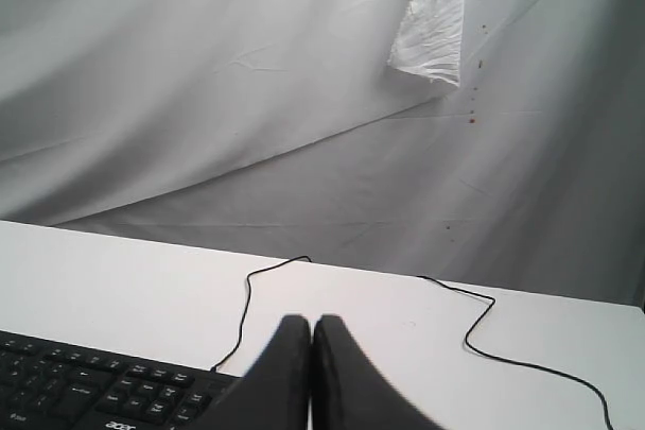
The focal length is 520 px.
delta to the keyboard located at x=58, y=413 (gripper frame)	left: 182 mm; down: 189 mm; forward: 222 mm
